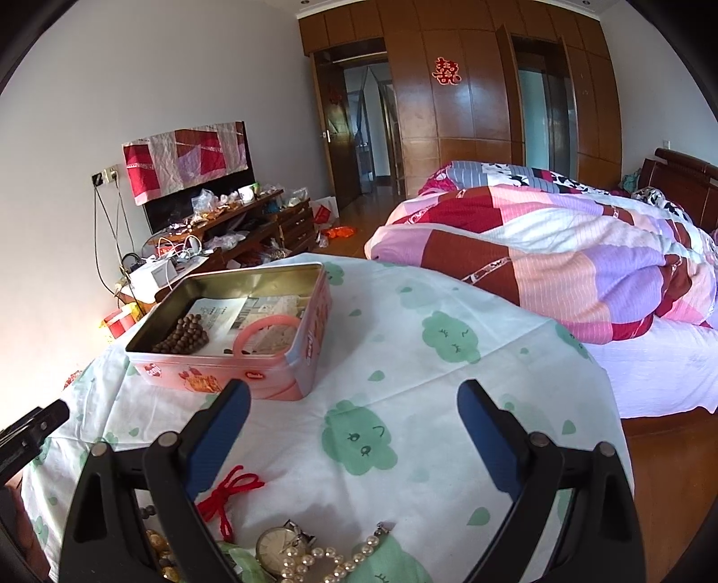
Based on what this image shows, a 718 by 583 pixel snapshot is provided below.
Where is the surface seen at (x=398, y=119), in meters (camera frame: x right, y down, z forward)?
(0.521, -2.023, 2.433)

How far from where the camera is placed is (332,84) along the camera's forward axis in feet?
8.67

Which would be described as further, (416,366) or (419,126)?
(419,126)

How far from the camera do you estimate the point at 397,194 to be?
3.59m

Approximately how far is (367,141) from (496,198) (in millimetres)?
3646

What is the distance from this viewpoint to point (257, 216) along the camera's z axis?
170.9cm

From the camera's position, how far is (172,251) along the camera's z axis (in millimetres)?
1197

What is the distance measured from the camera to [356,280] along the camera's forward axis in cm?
34.4

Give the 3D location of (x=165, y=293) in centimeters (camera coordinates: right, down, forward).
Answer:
(-78.8, -5.7, 98.2)

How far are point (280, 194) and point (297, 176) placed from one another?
34.95 inches

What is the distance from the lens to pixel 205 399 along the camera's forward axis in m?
0.21

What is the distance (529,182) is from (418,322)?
44.54 inches

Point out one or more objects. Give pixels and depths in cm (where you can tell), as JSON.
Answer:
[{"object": "patchwork quilt", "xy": [560, 251], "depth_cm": 42.1}, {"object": "pearl necklace", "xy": [330, 551]}, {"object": "open pink tin box", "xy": [251, 376], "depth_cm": 19.7}, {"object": "pink bangle", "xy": [265, 332]}, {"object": "red cord", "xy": [227, 493]}, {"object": "watch", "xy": [276, 545]}]

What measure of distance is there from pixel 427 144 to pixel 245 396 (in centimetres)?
308.8

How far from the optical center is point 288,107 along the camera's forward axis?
2.14 metres

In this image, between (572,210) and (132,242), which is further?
(132,242)

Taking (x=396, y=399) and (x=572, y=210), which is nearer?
(x=396, y=399)

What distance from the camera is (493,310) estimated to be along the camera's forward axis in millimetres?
244
